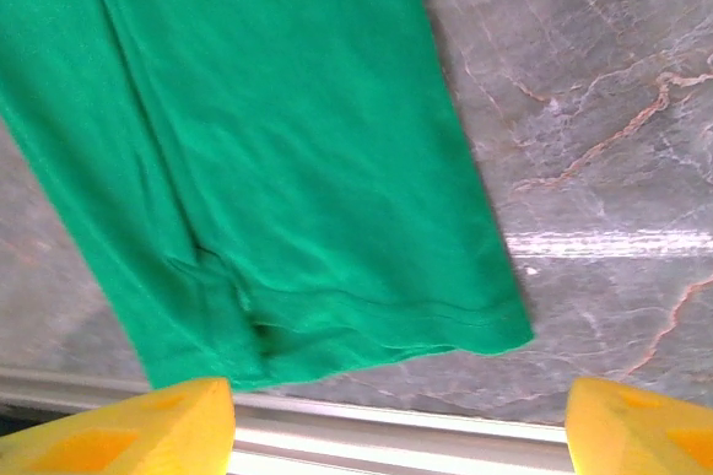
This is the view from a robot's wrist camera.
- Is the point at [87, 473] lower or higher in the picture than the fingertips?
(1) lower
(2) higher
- (1) lower
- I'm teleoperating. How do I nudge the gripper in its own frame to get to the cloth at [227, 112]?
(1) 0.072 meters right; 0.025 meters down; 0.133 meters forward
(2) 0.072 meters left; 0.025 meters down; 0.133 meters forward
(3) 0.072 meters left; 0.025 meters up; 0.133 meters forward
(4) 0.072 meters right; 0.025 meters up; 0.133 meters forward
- (3) 0.072 meters left; 0.025 meters up; 0.133 meters forward
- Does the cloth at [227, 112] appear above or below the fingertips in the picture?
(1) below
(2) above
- (2) above
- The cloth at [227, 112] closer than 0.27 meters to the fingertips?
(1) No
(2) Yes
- (2) Yes
